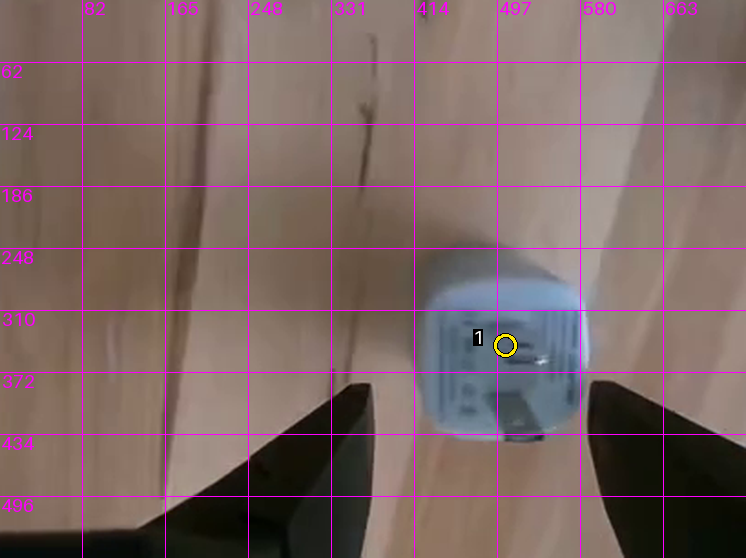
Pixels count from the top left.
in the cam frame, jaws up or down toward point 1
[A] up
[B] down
[A]
